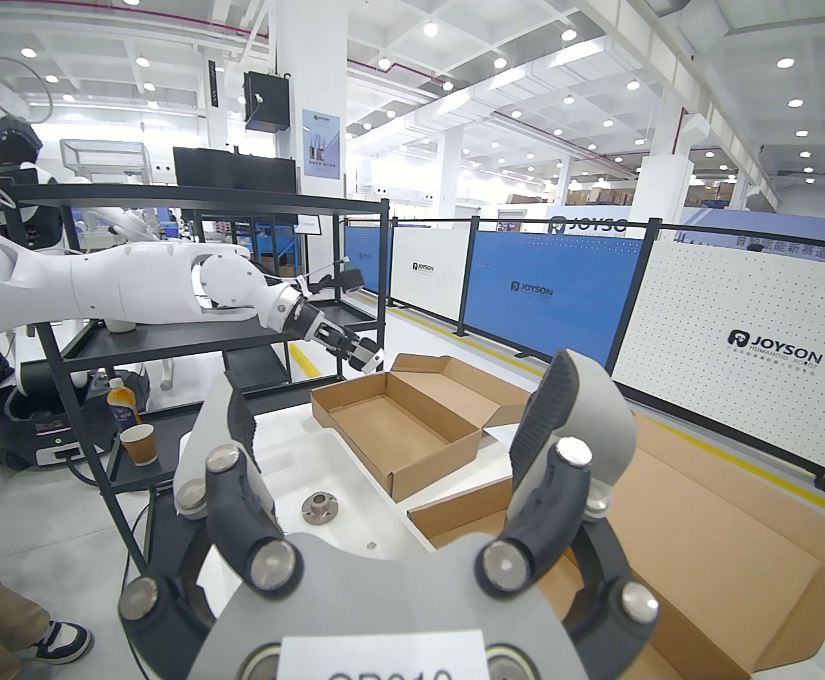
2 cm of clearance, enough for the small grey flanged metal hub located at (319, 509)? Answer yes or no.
No
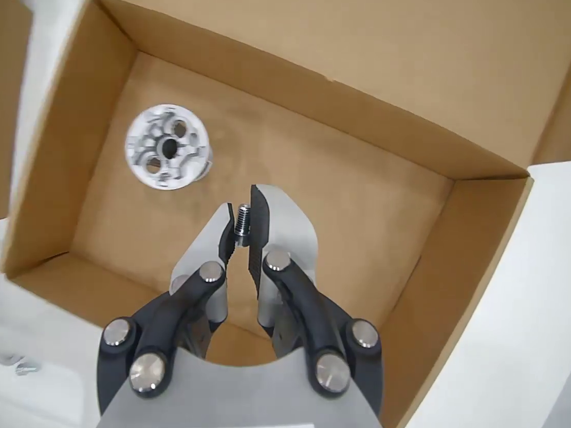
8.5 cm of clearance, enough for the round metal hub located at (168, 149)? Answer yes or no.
Yes
